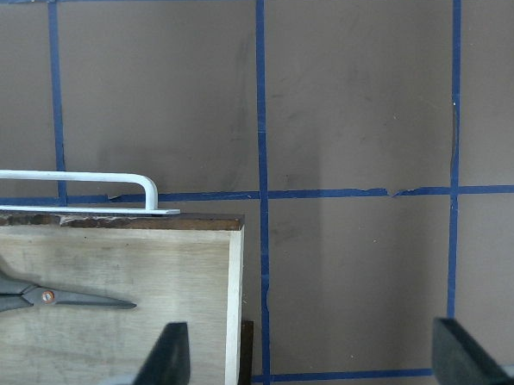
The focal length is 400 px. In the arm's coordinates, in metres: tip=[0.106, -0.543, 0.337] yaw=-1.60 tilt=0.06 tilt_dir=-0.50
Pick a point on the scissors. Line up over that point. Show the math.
Scissors: pixel (18, 293)
Spot straight below the gripper: (280, 218)
Error right in the image ≈ -0.241 m
Error up in the image ≈ -0.044 m
Image right, in the arm's axes = (cos(yaw), sin(yaw)) = (cos(-1.60), sin(-1.60)) = (-0.029, -1.000)
Image up, in the arm's axes = (-sin(yaw), cos(yaw)) = (1.000, -0.029)
Move = error right * image right + error up * image up = -0.241 * (-0.029, -1.000) + (-0.044) * (1.000, -0.029) = (-0.037, 0.242) m
Goal = tip + move = (0.106, -0.543) + (-0.037, 0.242) = (0.069, -0.301) m
Distance to move = sqrt((-0.037)^2 + 0.242^2) = 0.245 m
Already lined up (within 0.02 m)? 0.245 >= 0.02, so no
